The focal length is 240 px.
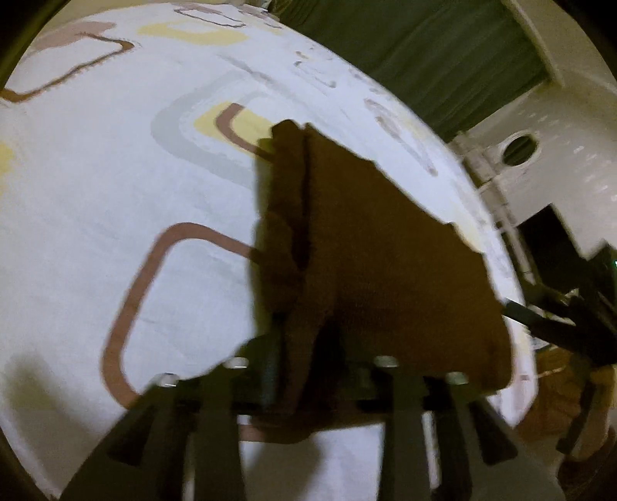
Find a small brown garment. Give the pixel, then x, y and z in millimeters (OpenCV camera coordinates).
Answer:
(378, 254), at (51, -2, 172)

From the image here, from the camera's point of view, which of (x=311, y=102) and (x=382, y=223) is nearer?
(x=382, y=223)

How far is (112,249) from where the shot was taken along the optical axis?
0.08m

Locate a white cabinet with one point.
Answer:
(548, 165)

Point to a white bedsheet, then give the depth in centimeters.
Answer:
[115,184], 9.2 centimeters

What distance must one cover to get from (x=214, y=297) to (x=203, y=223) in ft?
0.14

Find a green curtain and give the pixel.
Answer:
(424, 57)

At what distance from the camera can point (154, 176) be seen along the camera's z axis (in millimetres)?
109

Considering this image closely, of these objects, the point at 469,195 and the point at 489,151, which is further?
the point at 489,151

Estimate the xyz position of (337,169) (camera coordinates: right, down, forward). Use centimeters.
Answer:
(2.4, -7.8, 19.8)

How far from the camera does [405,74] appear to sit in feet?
6.46

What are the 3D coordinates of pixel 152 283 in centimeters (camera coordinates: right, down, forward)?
(-6.9, 1.2, 8.7)

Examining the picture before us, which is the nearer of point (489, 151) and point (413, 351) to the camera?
point (413, 351)

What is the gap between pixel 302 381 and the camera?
87mm

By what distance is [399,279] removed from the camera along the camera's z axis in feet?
0.57

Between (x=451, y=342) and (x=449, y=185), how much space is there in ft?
1.89

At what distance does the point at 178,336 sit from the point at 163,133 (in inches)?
5.38

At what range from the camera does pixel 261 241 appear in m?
0.13

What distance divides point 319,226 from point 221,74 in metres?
0.25

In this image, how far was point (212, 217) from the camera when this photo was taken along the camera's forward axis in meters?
0.12

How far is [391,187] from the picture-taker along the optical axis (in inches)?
10.17
